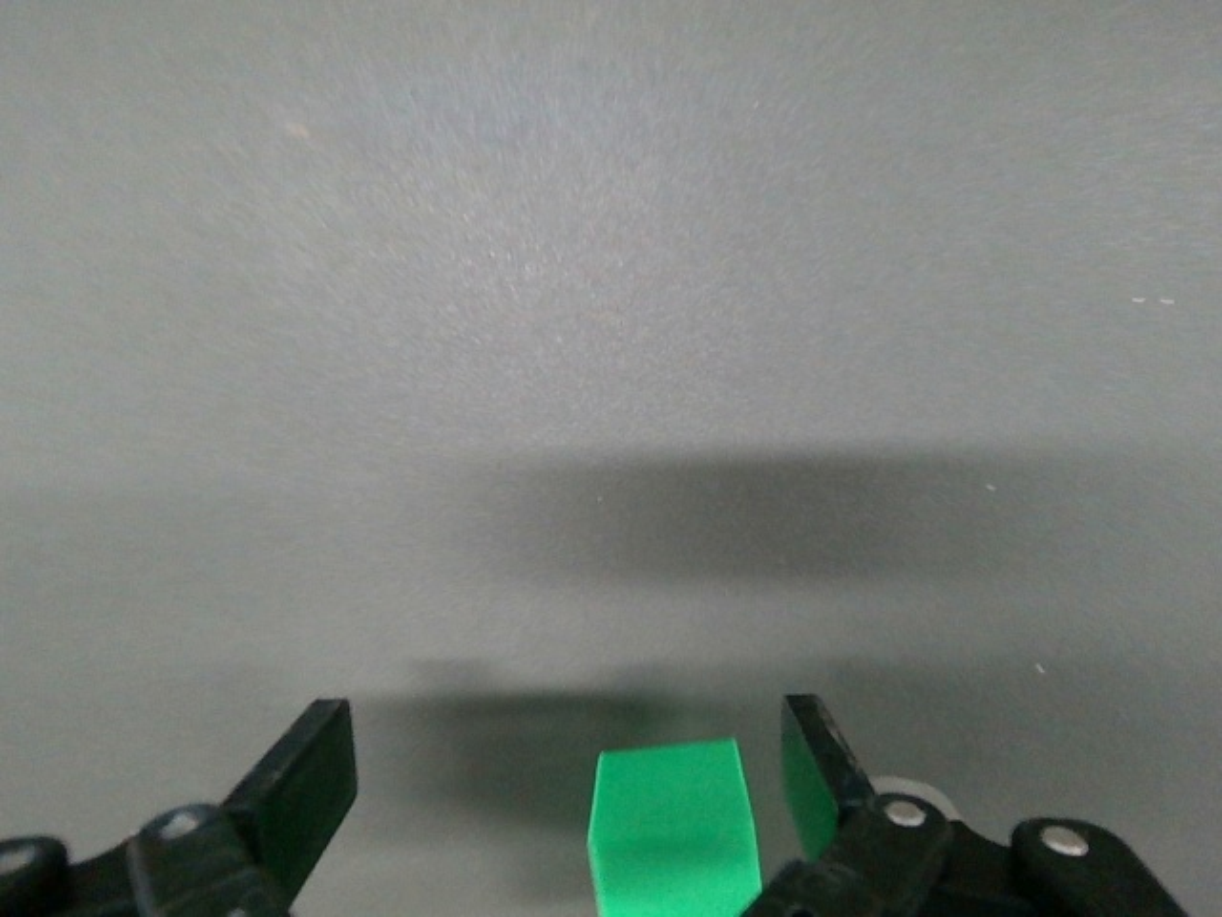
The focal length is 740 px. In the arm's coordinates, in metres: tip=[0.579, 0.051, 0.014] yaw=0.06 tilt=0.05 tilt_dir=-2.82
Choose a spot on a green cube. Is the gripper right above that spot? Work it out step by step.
Green cube: pixel (671, 826)
Spot straight below the gripper: (577, 716)
Offset right in the image ≈ 0.021 m
Offset up in the image ≈ -0.011 m
Image right, in the arm's axes = (cos(yaw), sin(yaw)) = (cos(0.06), sin(0.06)) = (0.998, 0.060)
Image up, in the arm's axes = (-sin(yaw), cos(yaw)) = (-0.060, 0.998)
Move = offset right × image right + offset up × image up = 0.021 × (0.998, 0.060) + (-0.011) × (-0.060, 0.998) = (0.022, -0.010) m
Target = tip + move = (0.579, 0.051) + (0.022, -0.010) = (0.601, 0.041) m
Length of the move = √(0.022² + (-0.010)²) = 0.024 m
Lined up (within 0.02 m)? 0.024 ≥ 0.02, so no
